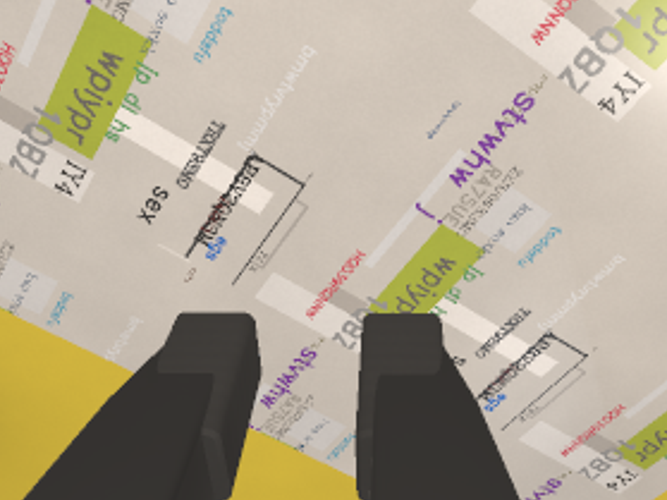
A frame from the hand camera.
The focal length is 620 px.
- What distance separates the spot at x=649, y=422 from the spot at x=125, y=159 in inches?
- About 6.3 in.
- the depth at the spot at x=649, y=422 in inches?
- About 7.0 in.
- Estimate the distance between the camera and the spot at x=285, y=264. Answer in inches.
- About 6.3 in.
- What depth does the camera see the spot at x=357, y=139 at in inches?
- About 5.5 in.
